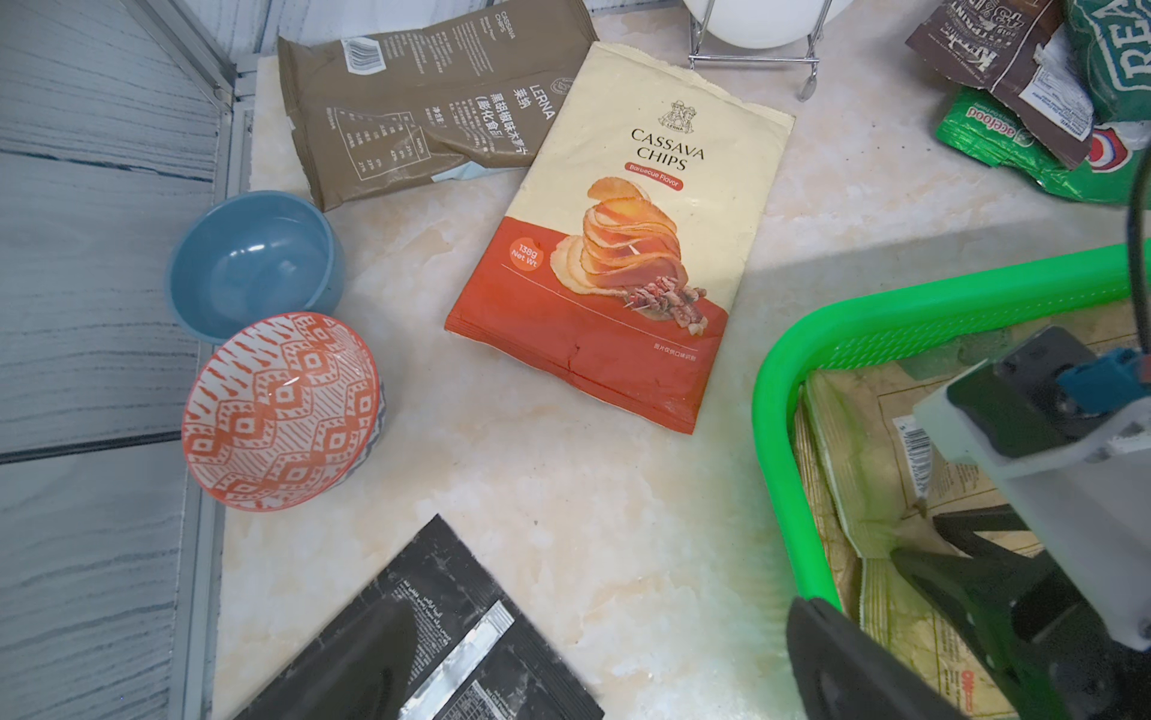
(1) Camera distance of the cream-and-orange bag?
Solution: Roughly 30.5cm from the viewpoint.
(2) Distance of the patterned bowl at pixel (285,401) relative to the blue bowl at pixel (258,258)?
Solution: I get 12.0cm.
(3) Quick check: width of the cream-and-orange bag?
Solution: I'd estimate 18.6cm.
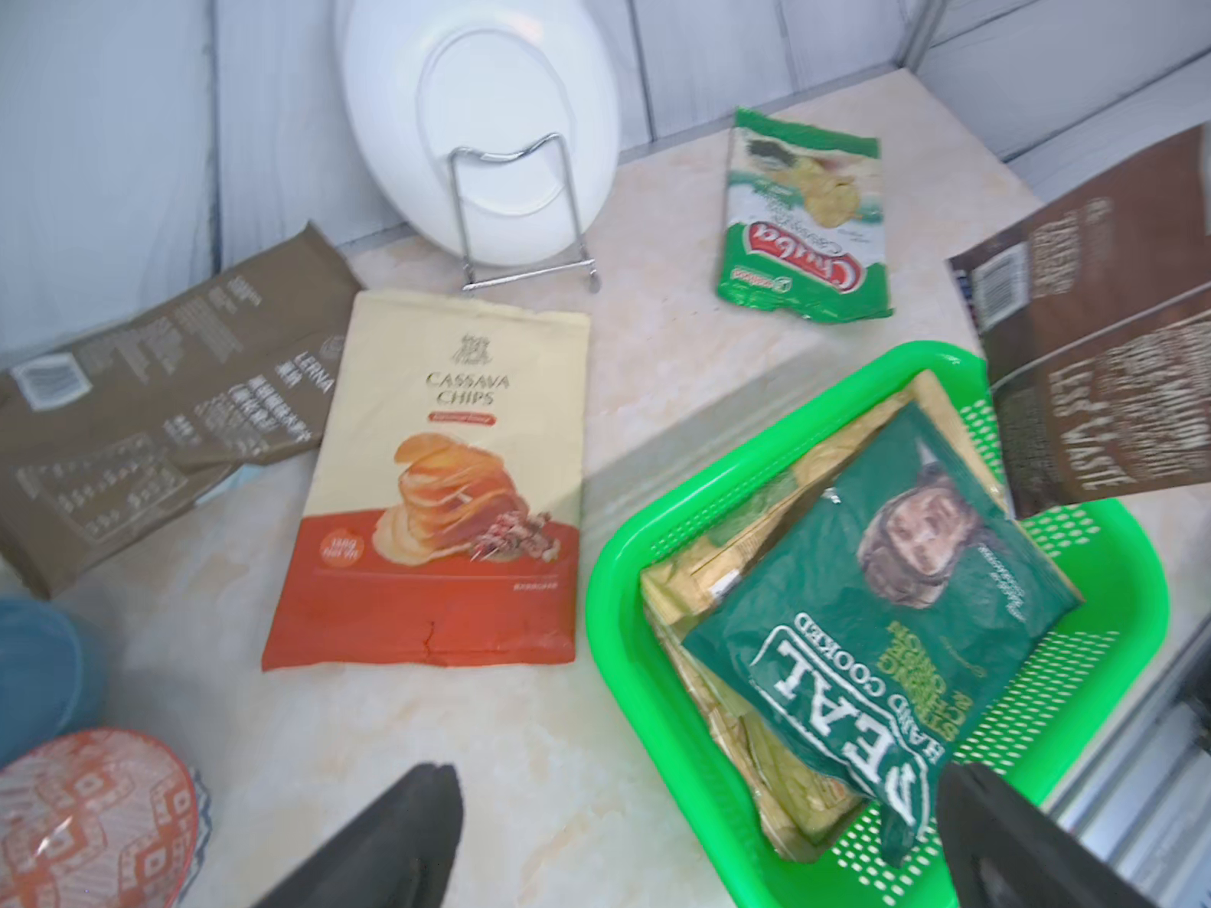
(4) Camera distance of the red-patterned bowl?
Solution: Roughly 25.5cm from the viewpoint.
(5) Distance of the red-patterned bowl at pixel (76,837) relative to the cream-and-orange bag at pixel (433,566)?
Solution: I get 19.9cm.
